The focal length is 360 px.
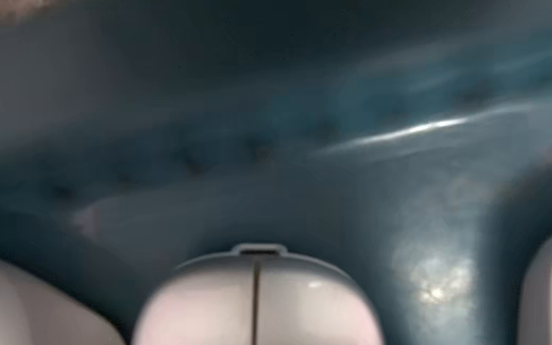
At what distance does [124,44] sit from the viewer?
8.1cm

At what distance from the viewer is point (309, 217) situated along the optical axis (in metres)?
0.08

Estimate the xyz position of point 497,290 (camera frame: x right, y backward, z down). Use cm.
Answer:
(5.4, -8.5, 2.7)

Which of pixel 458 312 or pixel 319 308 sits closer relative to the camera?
pixel 319 308

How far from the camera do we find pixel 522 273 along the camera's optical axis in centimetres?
8.4

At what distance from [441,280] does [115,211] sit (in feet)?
0.26

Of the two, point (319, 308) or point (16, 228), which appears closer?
point (319, 308)

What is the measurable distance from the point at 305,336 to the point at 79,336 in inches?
2.12

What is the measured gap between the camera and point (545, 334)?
0.07 metres

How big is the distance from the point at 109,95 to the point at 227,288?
49mm

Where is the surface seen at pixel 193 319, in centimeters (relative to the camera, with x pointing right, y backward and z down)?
(-1.6, -6.7, 2.7)

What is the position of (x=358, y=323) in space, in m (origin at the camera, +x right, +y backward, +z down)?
(0.016, -0.067, 0.028)

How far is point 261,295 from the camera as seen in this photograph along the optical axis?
6.7 cm

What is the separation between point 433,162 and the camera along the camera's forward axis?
0.08 meters

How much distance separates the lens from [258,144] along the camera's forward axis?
0.08 meters

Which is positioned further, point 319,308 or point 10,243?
point 10,243

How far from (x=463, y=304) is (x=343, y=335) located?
0.128 ft

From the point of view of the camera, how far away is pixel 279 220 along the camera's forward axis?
0.277 feet

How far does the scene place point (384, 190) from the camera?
8.2 centimetres

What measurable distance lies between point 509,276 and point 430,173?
0.104 feet

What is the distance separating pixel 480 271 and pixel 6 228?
4.55 inches
